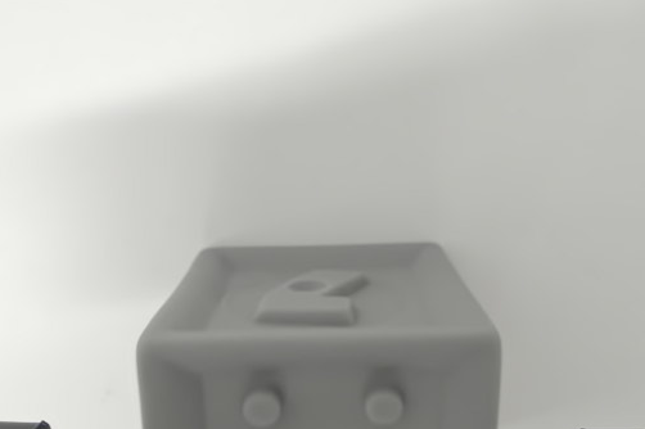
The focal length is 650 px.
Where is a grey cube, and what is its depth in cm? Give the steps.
Location: (320, 379)
Edges: (143, 411), (496, 411)
Apparent size = 496 - 143 = 353 px
Physical size: about 5.6 cm
Depth = focal length * physical size / apparent size = 650 * 5.6 / 353 = 10.3 cm
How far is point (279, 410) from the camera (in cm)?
10.4
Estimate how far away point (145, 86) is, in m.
0.138
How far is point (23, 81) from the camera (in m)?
0.138
